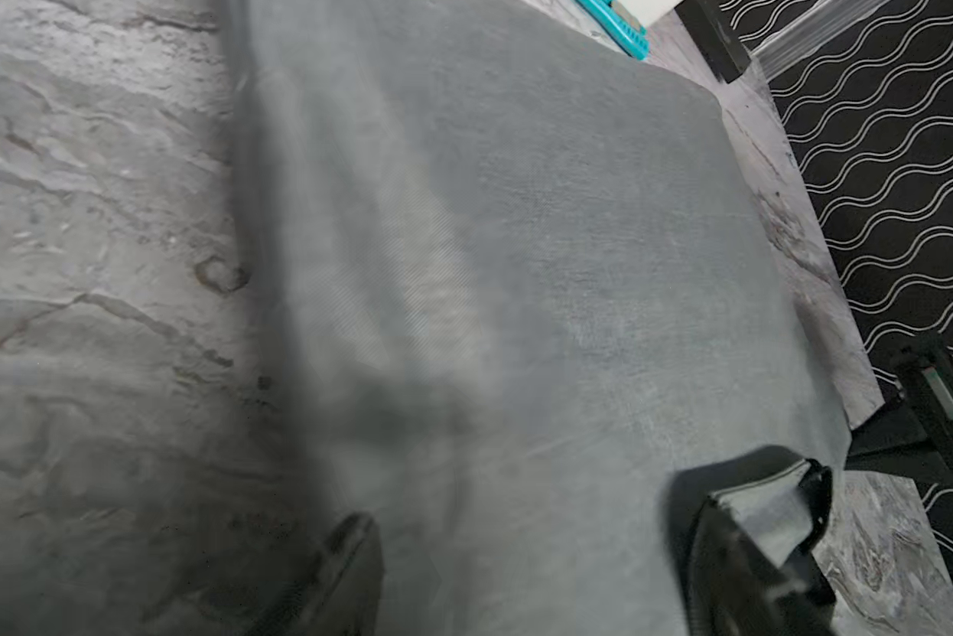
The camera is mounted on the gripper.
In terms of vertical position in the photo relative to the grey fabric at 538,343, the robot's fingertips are further down.
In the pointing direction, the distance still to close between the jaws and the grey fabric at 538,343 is 6.0 cm.
